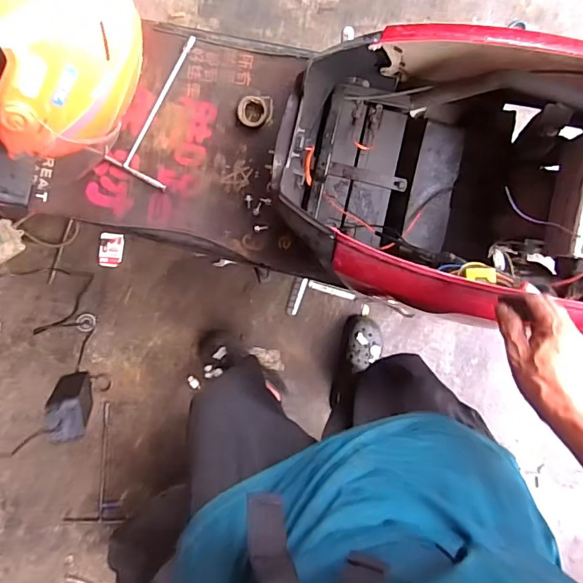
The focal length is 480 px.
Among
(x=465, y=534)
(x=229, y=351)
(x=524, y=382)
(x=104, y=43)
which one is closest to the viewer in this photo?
(x=465, y=534)

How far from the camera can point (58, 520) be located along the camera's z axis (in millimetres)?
1269

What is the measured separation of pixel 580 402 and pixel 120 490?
1.346 metres

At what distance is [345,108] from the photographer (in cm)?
82.4

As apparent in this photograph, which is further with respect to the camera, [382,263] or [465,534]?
[382,263]

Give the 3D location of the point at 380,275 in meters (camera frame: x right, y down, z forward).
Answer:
(0.116, -0.025, 0.615)

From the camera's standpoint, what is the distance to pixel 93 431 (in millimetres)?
1258

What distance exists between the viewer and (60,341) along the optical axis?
124.2 centimetres

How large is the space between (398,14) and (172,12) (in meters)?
0.605

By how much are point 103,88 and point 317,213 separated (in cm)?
40.7

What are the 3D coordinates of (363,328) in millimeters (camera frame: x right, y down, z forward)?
(177, 81, 1184)

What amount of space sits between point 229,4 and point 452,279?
1.034m

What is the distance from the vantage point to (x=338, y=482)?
0.485 m

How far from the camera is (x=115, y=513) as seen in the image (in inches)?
50.18

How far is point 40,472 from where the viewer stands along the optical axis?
1.260 m

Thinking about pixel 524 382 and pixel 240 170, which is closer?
pixel 524 382

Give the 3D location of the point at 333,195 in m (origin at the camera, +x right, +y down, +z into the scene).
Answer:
(0.076, -0.176, 0.840)

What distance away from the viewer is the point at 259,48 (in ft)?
2.672

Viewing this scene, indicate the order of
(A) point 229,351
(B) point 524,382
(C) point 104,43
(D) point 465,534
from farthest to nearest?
(A) point 229,351
(C) point 104,43
(B) point 524,382
(D) point 465,534

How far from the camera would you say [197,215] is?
33.15 inches

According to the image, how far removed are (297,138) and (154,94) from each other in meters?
0.314

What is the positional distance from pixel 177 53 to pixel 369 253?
52.0cm
